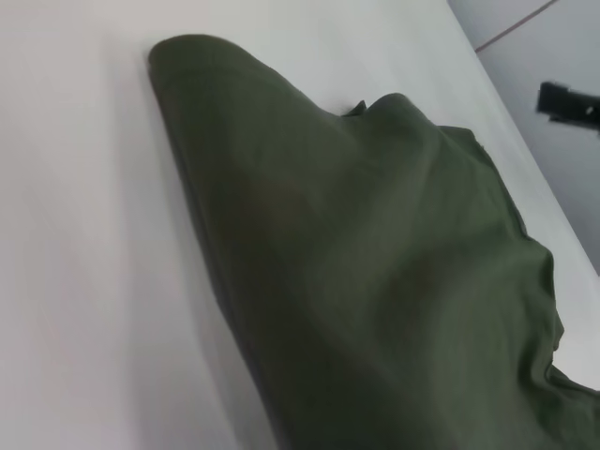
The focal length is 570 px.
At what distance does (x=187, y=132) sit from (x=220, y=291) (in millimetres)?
69

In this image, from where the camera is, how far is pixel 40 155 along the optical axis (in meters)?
0.188

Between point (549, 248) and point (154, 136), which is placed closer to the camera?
point (154, 136)

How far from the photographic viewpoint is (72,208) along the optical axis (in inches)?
7.42

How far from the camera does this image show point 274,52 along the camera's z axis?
1.089 feet

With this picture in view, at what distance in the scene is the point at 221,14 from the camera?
0.307 m

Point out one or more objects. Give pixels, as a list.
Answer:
- shared shirt [375, 280]

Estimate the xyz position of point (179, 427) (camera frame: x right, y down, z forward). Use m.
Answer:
(-0.037, 0.064, 0.185)

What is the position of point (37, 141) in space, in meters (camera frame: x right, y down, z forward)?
(-0.084, -0.029, 0.189)

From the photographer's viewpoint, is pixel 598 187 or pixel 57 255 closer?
pixel 57 255

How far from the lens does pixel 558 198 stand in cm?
76.2

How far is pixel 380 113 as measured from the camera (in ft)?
1.174

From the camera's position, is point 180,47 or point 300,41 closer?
point 180,47

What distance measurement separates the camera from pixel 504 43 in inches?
29.46

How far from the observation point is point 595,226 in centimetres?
74.8

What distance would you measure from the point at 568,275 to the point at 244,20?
17.76 inches

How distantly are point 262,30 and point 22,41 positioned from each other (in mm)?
159

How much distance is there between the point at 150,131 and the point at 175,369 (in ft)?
0.314
